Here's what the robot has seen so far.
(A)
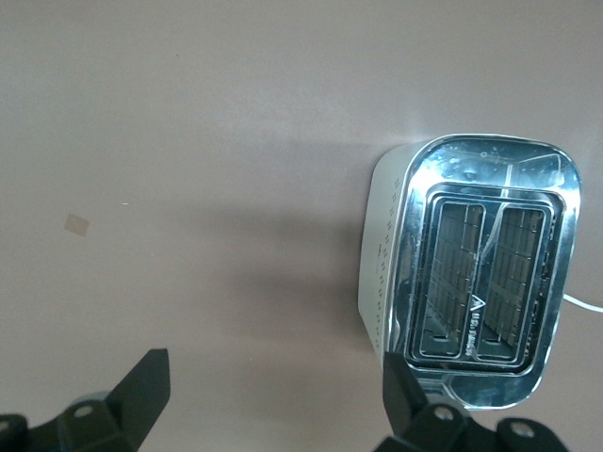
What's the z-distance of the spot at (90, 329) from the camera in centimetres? 51.8
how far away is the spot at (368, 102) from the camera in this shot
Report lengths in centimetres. 46.6
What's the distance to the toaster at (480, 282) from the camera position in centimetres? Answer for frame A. 31.6
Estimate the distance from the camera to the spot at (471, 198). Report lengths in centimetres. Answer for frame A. 30.5
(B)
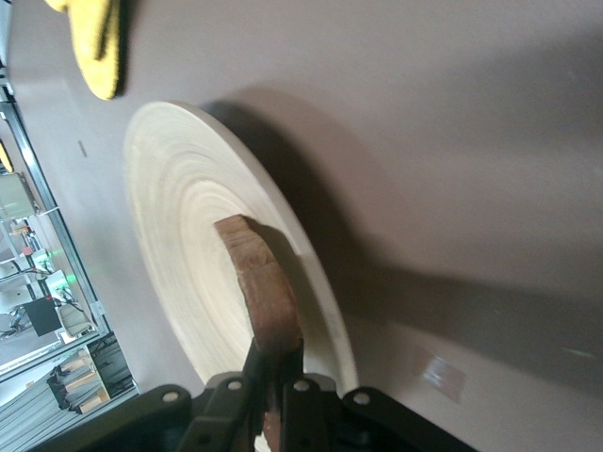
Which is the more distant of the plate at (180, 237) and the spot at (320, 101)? plate at (180, 237)
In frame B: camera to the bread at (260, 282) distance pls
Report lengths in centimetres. 15.4
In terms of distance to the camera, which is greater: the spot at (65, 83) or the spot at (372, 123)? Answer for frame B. spot at (65, 83)
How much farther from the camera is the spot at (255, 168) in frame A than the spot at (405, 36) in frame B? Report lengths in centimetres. 33.7
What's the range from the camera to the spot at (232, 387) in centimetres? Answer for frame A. 53.3
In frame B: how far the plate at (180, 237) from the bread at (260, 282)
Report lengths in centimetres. 22.6
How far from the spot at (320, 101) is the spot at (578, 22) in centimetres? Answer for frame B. 11.0
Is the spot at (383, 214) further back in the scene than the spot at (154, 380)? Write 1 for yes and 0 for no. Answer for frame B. 0
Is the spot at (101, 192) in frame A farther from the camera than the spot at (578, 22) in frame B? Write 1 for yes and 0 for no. 1
